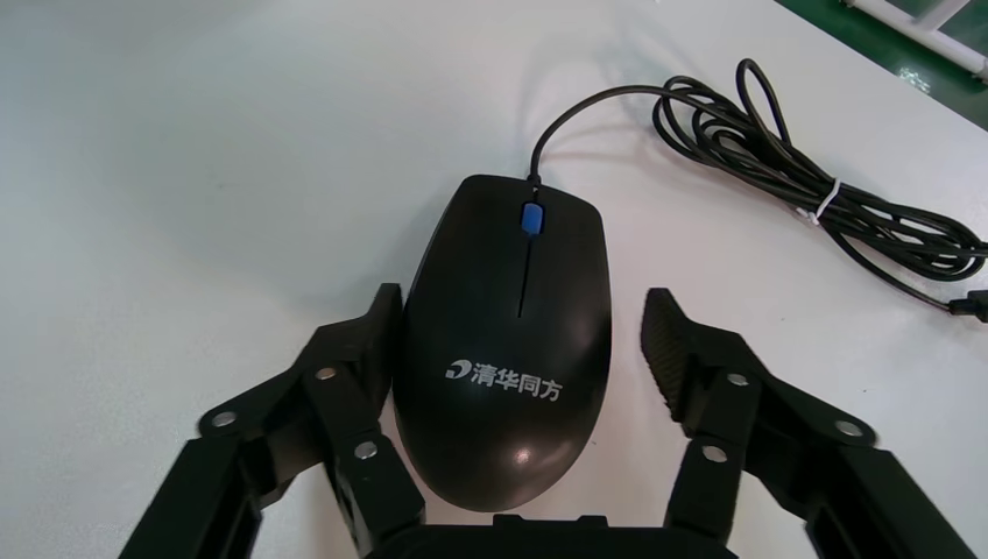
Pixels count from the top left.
What's the biggest dimension of the black mouse?
Answer:
9.7 cm.
Would the black mouse go between two walls 9 cm apart?
Answer:
Yes.
